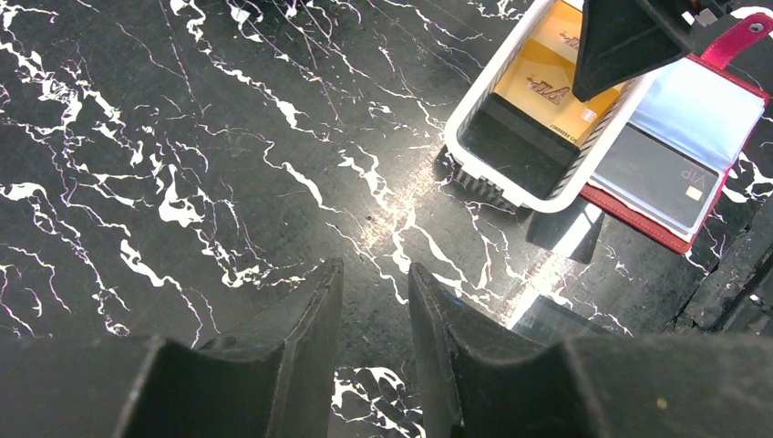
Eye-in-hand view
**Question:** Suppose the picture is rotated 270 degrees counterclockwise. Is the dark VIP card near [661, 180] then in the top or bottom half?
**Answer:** Bottom.

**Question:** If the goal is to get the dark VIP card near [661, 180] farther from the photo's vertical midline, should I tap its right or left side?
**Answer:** Left.

